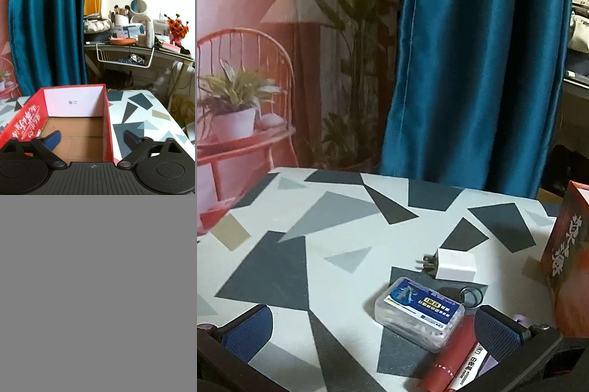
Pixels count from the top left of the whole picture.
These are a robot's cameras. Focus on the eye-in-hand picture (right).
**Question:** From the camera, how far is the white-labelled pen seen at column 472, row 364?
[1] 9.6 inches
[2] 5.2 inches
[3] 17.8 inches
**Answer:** 1

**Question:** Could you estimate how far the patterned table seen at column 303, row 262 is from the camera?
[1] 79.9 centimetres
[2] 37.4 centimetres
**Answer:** 2

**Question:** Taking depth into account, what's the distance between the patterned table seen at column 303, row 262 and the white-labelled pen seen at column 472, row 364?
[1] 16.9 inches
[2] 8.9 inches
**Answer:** 2

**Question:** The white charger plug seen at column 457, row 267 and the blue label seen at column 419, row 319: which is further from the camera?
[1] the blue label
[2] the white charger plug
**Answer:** 2

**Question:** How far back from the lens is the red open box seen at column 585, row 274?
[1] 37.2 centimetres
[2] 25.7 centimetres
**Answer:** 2

